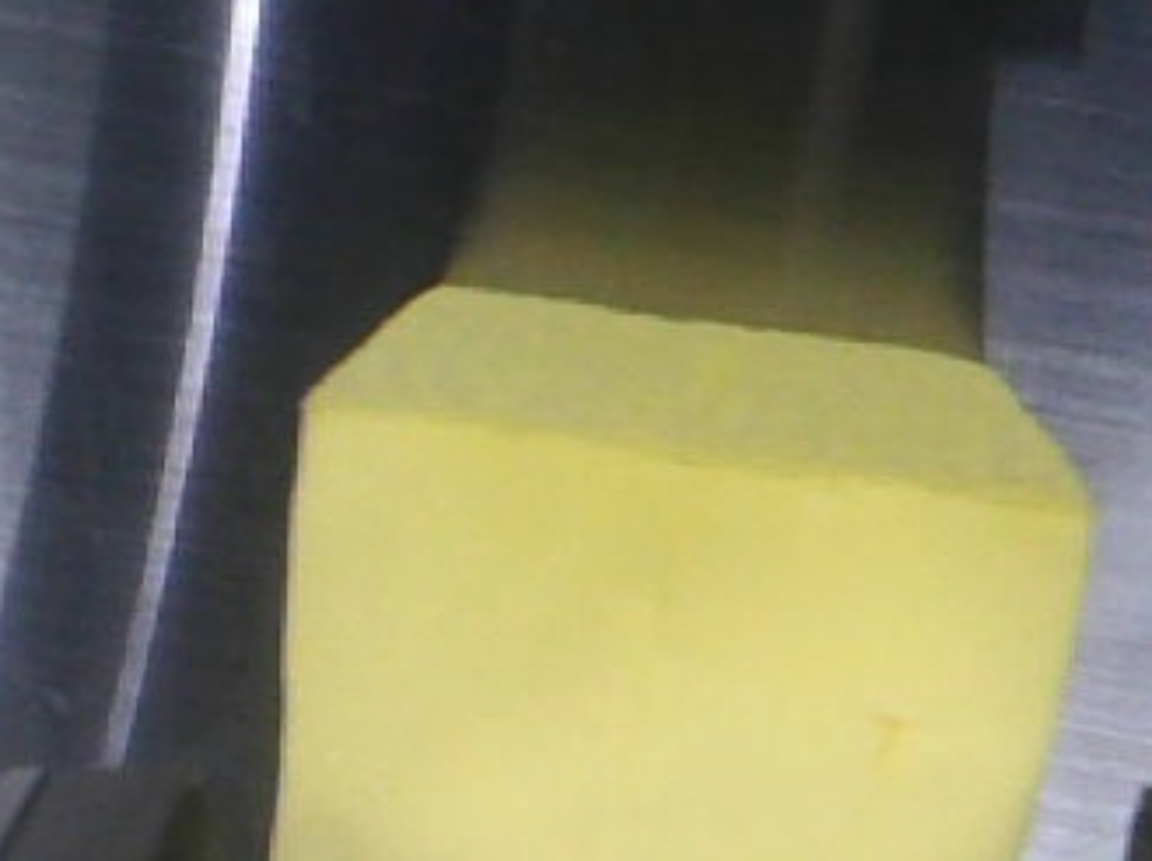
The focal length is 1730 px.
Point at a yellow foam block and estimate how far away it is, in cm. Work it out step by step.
Pixel: (684, 614)
Endpoints: (287, 694), (1032, 799)
Apparent size = √((1032 - 287)² + (799 - 694)²) = 752 px
Physical size ≈ 5.5 cm
Depth = focal length · physical size / apparent size = 1730 · 5.5 / 752 = 12.7 cm
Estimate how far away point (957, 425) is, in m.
0.14
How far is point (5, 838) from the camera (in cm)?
9.7
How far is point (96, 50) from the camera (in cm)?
17.3
